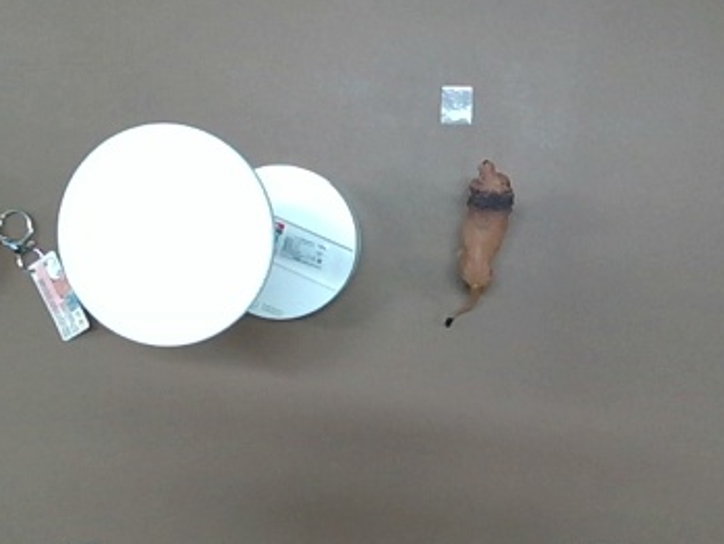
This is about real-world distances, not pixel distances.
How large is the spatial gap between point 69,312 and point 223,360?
13.0 cm

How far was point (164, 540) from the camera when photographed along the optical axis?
66.6cm

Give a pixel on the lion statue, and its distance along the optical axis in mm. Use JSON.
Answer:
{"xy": [486, 239], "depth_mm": 587}

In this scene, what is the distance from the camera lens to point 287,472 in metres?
0.654

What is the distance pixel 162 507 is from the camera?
665 mm

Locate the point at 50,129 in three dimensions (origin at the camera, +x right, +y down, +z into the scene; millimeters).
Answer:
(-250, -115, 655)

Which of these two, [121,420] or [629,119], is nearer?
[629,119]

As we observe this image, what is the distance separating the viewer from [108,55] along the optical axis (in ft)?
2.123

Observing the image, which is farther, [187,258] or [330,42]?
[330,42]

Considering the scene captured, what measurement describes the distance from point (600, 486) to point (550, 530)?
53 millimetres

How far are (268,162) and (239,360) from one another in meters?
0.160

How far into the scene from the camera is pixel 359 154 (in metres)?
0.636

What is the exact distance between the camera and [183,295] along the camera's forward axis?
42.8 cm

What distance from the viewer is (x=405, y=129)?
0.632 m

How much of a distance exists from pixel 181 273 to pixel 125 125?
26.8 cm

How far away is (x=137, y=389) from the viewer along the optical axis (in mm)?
661

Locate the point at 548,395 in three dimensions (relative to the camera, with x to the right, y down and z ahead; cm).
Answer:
(14.8, 9.8, 63.4)

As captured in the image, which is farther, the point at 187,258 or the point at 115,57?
the point at 115,57
